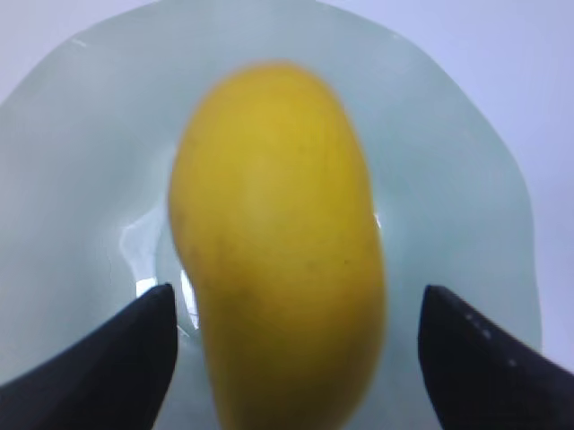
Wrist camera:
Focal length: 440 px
Where do I need to move, side to side and up and down, to be pointing at the plate located at (448,161)? Round it. Spell it out.
Six centimetres to the right, then three centimetres up
In the direction the fingers point, how far is the plate located at (448,161) ahead of the jaws? Round it. Spell it out.
Seven centimetres
